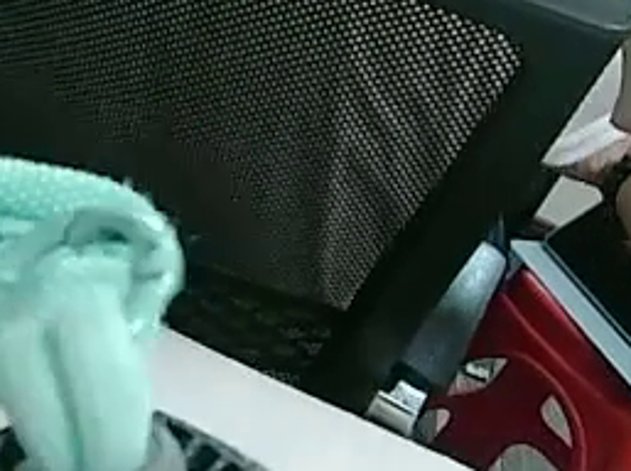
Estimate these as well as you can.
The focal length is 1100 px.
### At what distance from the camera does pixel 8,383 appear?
approximately 4.3 inches

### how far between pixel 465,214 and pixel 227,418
approximately 8.2 inches

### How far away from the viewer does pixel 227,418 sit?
approximately 17.6 inches

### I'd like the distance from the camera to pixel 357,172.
approximately 23.1 inches

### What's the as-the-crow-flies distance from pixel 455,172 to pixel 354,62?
approximately 3.3 inches

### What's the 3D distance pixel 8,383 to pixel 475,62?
approximately 17.6 inches

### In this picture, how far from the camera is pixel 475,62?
approximately 21.0 inches

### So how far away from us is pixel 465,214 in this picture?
approximately 23.6 inches

